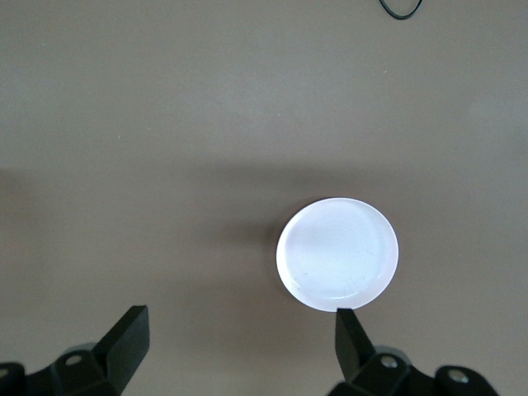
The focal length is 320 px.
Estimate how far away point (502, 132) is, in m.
0.463
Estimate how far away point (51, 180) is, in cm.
49.3
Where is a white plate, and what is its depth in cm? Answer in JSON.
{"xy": [338, 247], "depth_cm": 50.0}
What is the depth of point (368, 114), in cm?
46.3
